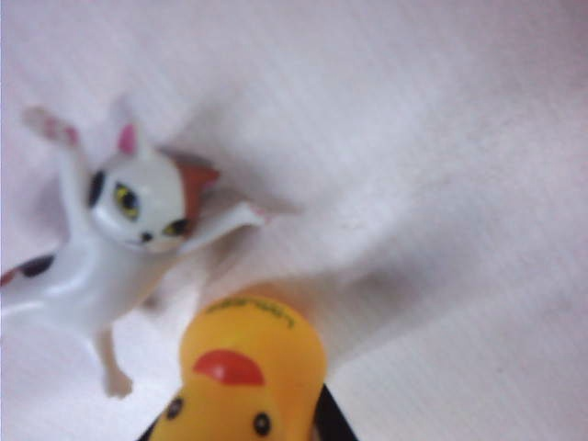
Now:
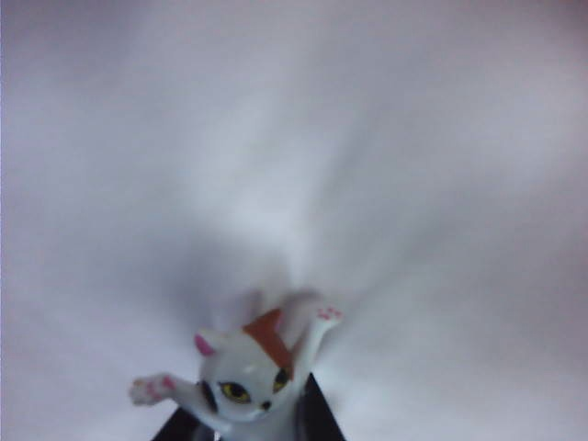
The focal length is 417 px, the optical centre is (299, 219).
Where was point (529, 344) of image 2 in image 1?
[519, 280]
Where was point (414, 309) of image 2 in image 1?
[409, 194]
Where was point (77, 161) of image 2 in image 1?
out of view
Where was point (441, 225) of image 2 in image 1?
[482, 90]
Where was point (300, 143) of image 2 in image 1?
out of view
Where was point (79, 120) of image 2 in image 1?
out of view
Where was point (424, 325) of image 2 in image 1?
[413, 219]
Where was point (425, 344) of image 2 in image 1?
[406, 243]
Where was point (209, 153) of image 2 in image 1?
out of view
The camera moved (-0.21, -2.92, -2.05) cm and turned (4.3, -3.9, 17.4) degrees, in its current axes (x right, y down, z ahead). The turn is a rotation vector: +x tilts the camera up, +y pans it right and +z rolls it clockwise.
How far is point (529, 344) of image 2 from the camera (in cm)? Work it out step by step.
In image 1: (519, 280)
Lens distortion: small
Corrected for the turn = (519, 280) rotated by (-4.3, 3.9, -17.4) degrees = (572, 238)
Shift in y = 238 - 344 = -106 px
Pixels from centre = 238 - 219 = 19 px
Depth = (focal length * move down - pixels from centre * move ahead) / shift = (417 * (-2.92) - 19 * (-2.05)) / (-106) = (-1217.64 - (-38.95)) / (-106) = -1178.69 / (-106) = 11.1 cm
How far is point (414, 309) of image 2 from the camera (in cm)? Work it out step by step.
In image 1: (409, 194)
Lens distortion: small
Corrected for the turn = (409, 194) rotated by (-4.3, 3.9, -17.4) degrees = (431, 188)
Shift in y = 188 - 309 = -121 px
Pixels from centre = 188 - 219 = -31 px
Depth = (focal length * move down - pixels from centre * move ahead) / shift = (417 * (-2.92) - (-31) * (-2.05)) / (-121) = (-1217.64 - 63.55) / (-121) = -1281.19 / (-121) = 10.6 cm
